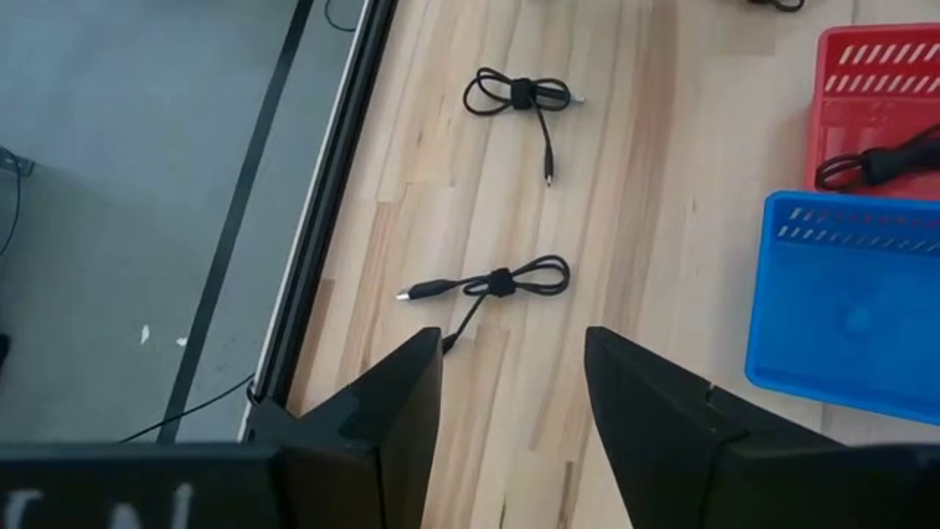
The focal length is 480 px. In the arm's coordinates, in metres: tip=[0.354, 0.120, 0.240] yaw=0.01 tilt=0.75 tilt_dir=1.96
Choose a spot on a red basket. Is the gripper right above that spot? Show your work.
Red basket: at (876, 100)
Where the gripper would land: (606, 409)
Gap right in the image ~ 0.198 m
Gap up in the image ~ 0.195 m
Image right, in the arm's axes = (cos(yaw), sin(yaw)) = (cos(0.01), sin(0.01)) = (1.000, 0.010)
Image up, in the arm's axes = (-sin(yaw), cos(yaw)) = (-0.010, 1.000)
Move = gap right * image right + gap up * image up = 0.198 * (1.000, 0.010) + 0.195 * (-0.010, 1.000) = (0.196, 0.197) m
Goal = tip + move = (0.354, 0.120) + (0.196, 0.197) = (0.550, 0.317) m
Distance to move = sqrt(0.196**2 + 0.197**2) = 0.278 m
Lined up (within 0.02 m)? 0.278 >= 0.02, so no
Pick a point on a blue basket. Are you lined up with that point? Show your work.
Blue basket: at (843, 346)
Where the gripper would land: (606, 409)
Gap right in the image ~ 0.149 m
Gap up in the image ~ 0.035 m
Image right, in the arm's axes = (cos(yaw), sin(yaw)) = (cos(0.01), sin(0.01)) = (1.000, 0.010)
Image up, in the arm's axes = (-sin(yaw), cos(yaw)) = (-0.010, 1.000)
Move = gap right * image right + gap up * image up = 0.149 * (1.000, 0.010) + 0.035 * (-0.010, 1.000) = (0.149, 0.036) m
Goal = tip + move = (0.354, 0.120) + (0.149, 0.036) = (0.503, 0.156) m
Distance to move = sqrt(0.149**2 + 0.036**2) = 0.153 m
Lined up (within 0.02 m)? 0.153 >= 0.02, so no
